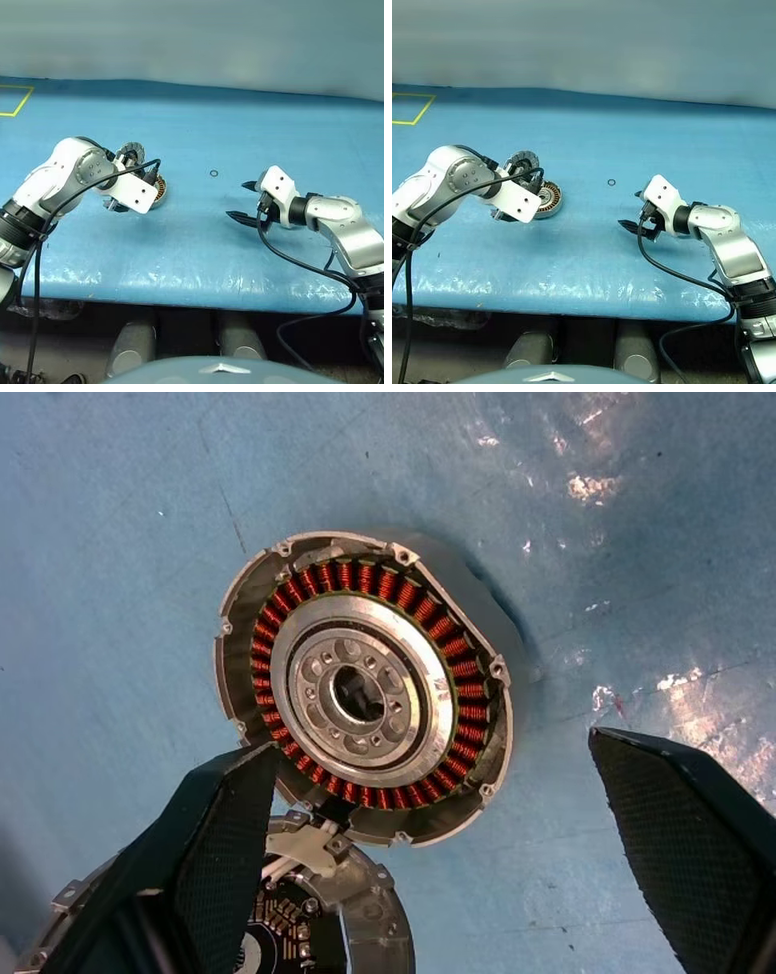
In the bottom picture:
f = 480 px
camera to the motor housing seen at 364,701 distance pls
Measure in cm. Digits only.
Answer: 14.2
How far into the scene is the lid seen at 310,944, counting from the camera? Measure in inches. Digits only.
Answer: 5.4
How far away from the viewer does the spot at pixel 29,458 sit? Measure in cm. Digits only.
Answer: 20.1
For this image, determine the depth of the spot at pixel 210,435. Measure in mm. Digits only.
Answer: 163
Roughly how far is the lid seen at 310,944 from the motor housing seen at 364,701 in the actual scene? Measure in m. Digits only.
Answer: 0.072
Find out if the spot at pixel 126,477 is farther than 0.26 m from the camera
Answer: No.
